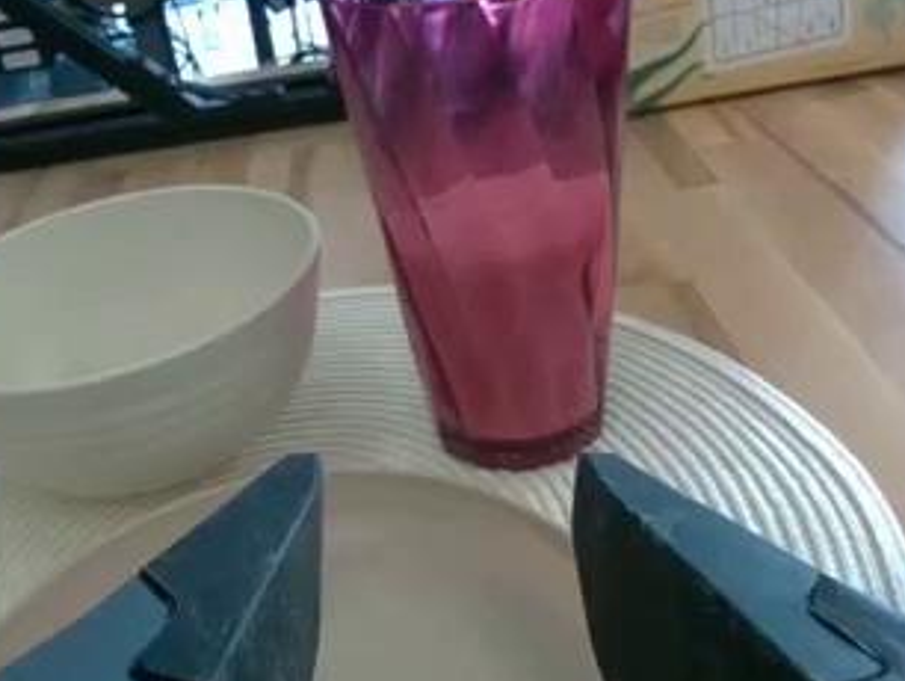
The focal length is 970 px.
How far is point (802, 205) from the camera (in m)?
0.467
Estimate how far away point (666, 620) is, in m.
0.083
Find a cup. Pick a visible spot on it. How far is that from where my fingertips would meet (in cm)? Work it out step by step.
Where the fingertips would meet: at (477, 512), depth ≈ 10.9 cm
Cup: at (489, 182), depth ≈ 26.7 cm
Forward = object depth − fingertip depth = 26.7 − 10.9 = 15.8 cm
Right of the fingertips ≈ 1.9 cm
Down from the fingertips ≈ -6.4 cm
Distance = √(forward² + right² + down²) = √(15.8² + 1.9² + (-6.4)²) = 17.2 cm
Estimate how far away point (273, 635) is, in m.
0.075
